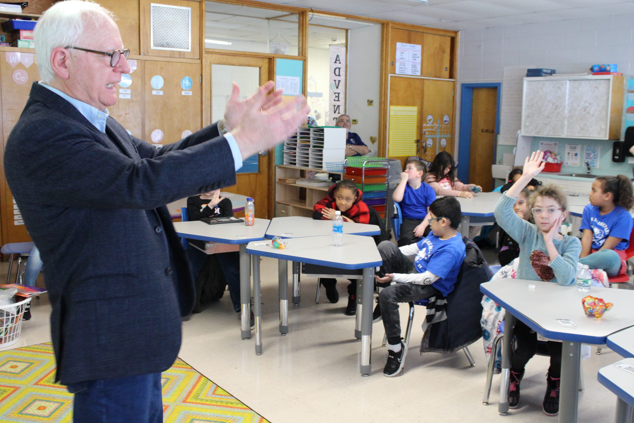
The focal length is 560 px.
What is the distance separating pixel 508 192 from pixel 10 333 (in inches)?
127

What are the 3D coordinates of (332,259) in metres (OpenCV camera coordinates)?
(0.09, 0.27, 3.19)

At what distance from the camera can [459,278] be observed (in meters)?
3.29

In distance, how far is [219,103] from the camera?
6750mm

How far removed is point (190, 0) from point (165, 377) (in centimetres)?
454

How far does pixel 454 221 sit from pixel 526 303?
3.34ft

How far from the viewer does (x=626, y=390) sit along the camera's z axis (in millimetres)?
1517

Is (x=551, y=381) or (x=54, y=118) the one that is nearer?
(x=54, y=118)

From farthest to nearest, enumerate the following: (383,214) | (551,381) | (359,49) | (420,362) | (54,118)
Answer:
(359,49) > (383,214) > (420,362) > (551,381) > (54,118)

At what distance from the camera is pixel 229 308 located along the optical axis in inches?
178

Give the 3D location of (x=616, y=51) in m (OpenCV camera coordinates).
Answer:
(3.77, -2.01, 7.00)

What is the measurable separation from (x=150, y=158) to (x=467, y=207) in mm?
4132

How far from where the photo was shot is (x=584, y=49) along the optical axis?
24.0 feet

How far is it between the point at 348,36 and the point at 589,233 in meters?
5.56

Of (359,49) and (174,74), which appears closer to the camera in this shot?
(174,74)

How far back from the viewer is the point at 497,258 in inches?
220

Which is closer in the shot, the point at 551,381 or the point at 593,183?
the point at 551,381

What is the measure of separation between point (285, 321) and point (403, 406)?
1.24 meters

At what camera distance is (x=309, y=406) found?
290 cm

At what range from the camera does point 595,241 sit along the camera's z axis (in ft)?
12.9

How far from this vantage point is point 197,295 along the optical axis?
4387mm

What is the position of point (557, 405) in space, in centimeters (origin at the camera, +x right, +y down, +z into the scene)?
(122, 98, 282)

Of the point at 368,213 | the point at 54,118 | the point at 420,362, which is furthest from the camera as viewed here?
the point at 368,213
